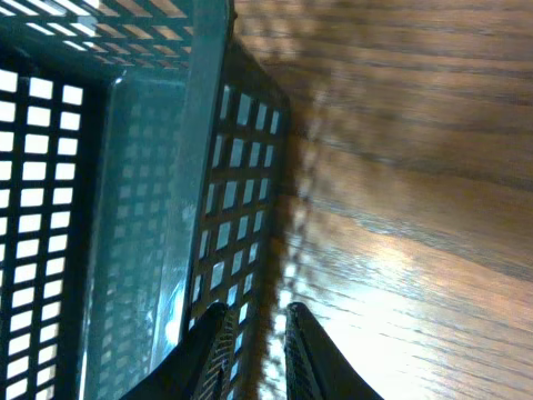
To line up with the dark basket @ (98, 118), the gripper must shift left.
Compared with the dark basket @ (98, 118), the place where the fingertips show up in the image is lower.
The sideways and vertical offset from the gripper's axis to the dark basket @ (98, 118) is 0.085 meters left and 0.030 meters up.
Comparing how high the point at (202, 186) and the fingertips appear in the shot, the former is higher.
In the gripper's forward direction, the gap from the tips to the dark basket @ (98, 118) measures 0.119 meters.
